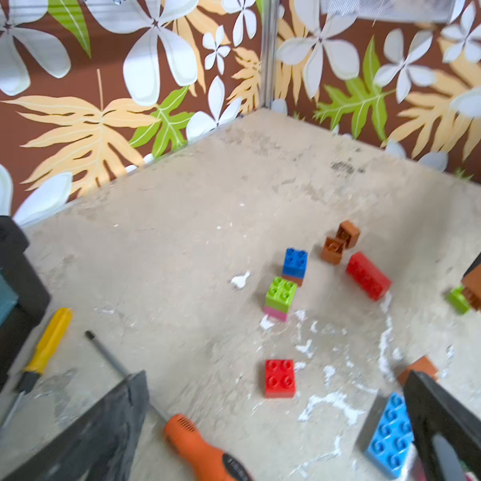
If a detector's box for the red cube located at 280,373 landed squarely on the blue cube located at 387,449, is the box displaced to the left or right of where it belongs?
[A] left [B] right
B

Scanning the photo from right to left, which object comes up first: the red cube located at 280,373 or the blue cube located at 387,449?
[A] the red cube [B] the blue cube
B

